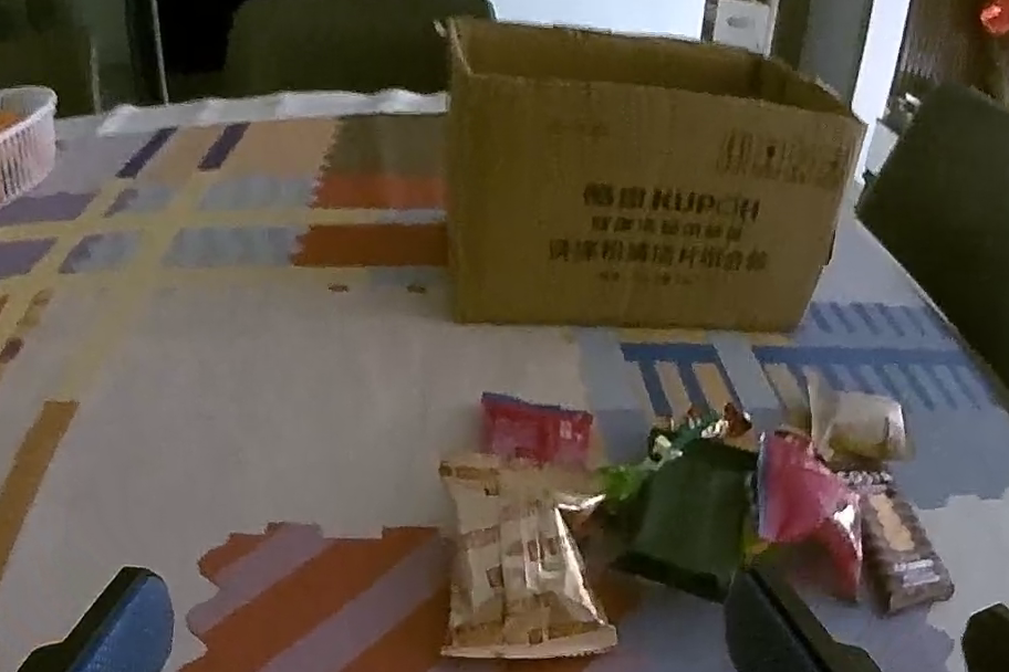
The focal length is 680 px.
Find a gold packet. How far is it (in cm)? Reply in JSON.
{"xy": [520, 594], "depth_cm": 24.1}
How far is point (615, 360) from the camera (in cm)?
38.4
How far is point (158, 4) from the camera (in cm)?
145.0
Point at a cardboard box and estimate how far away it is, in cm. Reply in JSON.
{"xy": [624, 179], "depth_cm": 33.9}
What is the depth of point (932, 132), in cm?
73.1
